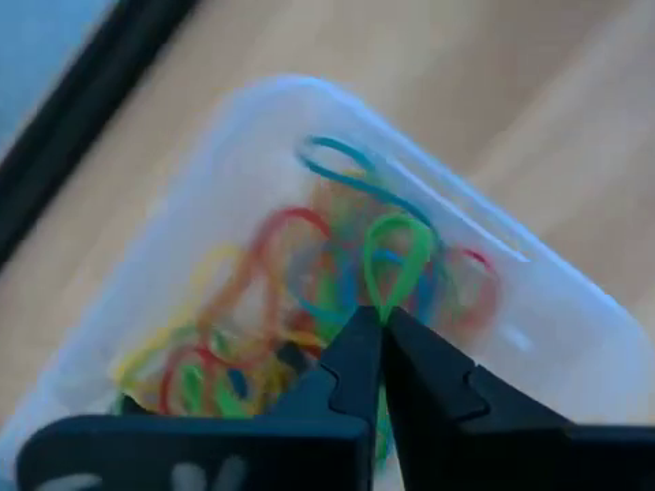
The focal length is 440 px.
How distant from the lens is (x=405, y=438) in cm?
8.0

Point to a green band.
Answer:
[393, 259]

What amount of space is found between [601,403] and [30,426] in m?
0.285

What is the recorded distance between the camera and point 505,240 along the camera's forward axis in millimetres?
198

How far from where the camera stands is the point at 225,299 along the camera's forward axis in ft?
0.695

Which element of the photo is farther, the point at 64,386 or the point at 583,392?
the point at 64,386

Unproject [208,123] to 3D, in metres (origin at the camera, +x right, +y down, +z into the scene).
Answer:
(-0.056, -0.057, 0.207)

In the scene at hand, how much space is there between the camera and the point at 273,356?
0.204 meters

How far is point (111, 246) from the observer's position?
217 mm

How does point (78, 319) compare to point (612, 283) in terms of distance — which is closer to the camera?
point (612, 283)

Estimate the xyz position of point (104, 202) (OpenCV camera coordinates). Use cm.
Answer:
(-11.0, -2.1, 21.6)

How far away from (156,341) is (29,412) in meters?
0.085

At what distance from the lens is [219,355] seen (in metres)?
0.209

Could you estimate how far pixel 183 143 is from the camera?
209 mm

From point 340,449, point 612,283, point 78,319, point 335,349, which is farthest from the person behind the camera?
point 78,319

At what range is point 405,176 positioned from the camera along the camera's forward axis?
20.0 cm

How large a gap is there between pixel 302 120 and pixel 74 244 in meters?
0.129

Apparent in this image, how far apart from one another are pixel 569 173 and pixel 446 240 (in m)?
0.060
